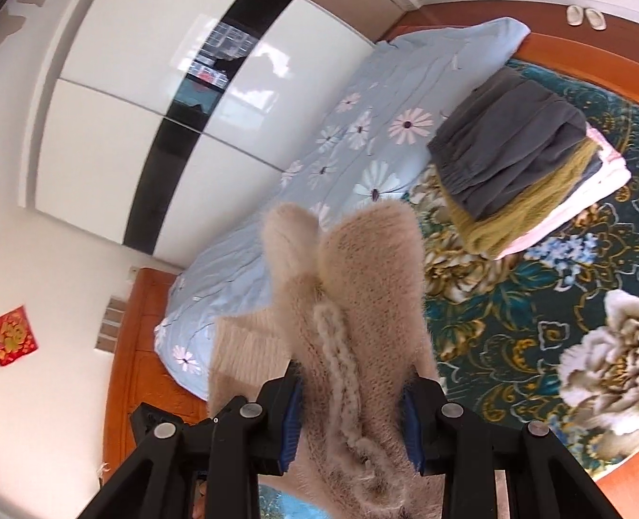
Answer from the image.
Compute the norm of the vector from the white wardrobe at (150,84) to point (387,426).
2.018 m
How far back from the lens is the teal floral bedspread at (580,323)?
0.302 m
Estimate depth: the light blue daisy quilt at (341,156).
1.051 m
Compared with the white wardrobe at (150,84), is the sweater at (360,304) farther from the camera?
no
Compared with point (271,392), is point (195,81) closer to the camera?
no
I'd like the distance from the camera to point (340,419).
0.094 m
